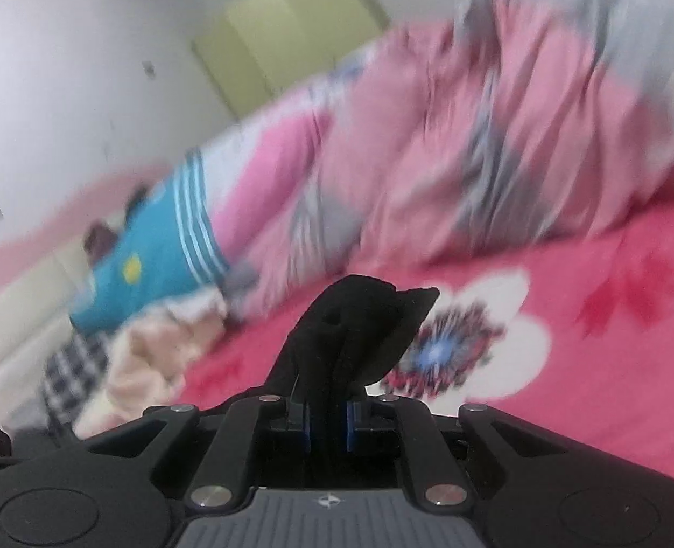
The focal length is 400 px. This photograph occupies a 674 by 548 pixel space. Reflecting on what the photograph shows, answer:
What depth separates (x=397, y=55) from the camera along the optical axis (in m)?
0.618

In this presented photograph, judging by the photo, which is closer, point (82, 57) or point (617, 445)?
point (617, 445)

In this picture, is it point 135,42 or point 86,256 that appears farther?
point 135,42

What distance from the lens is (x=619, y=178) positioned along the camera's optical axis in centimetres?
34.8

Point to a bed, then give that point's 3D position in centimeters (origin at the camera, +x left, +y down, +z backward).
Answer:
(655,373), at (-22.3, 6.7, -20.8)

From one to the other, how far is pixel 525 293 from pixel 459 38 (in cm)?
41.4

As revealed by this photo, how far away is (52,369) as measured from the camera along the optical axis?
72.5 cm

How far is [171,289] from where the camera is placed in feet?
2.475

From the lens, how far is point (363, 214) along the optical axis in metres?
0.634

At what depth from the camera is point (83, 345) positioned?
2.491 ft

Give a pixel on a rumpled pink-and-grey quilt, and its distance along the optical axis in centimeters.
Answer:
(521, 130), 40.4 centimeters

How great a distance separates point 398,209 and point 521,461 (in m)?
0.513

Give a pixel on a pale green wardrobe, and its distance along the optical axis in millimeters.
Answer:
(289, 33), 1861 millimeters

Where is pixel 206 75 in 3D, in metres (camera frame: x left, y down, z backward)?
(0.784, -1.207, -2.138)

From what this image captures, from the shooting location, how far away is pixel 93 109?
4.845 feet

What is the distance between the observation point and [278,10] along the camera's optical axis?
5.943 feet

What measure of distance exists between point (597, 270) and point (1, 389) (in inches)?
54.34

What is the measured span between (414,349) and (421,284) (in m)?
0.126

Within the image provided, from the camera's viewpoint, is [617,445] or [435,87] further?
[435,87]

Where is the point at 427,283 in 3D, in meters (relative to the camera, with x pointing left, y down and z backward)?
(-0.115, 0.012, -0.501)
